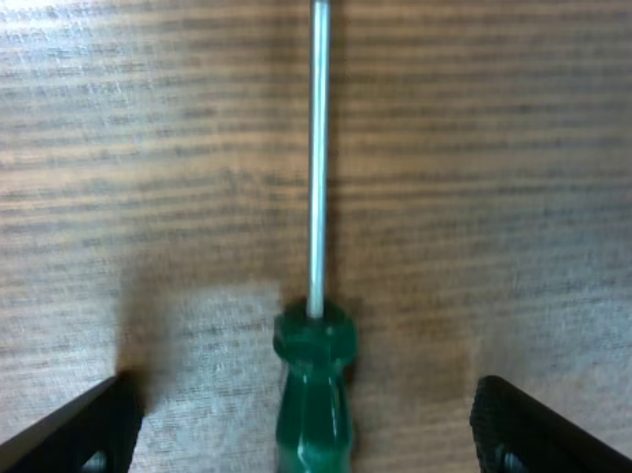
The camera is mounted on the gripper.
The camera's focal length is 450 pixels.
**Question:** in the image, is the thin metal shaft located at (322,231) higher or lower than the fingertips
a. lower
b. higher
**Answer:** b

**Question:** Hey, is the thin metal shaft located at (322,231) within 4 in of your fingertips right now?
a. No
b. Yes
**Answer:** b

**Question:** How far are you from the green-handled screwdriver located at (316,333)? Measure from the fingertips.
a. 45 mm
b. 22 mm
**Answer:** b

